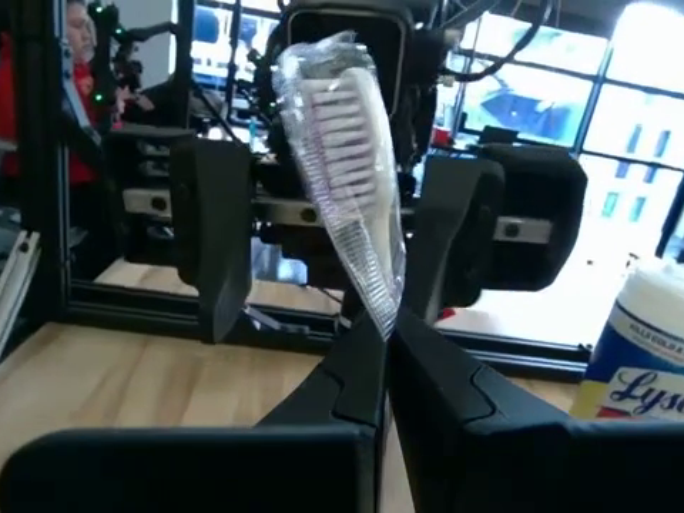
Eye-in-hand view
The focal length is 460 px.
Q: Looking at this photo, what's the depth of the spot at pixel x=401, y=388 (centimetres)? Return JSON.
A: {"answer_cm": 9.2}
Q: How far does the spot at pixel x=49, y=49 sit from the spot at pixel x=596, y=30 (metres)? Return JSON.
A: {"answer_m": 4.504}
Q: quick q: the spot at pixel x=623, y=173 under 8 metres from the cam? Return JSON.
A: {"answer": true}
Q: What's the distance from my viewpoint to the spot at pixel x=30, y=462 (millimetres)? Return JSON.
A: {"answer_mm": 35}
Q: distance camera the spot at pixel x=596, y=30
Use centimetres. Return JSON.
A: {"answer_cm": 382.2}
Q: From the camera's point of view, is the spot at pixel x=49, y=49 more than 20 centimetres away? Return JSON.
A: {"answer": true}
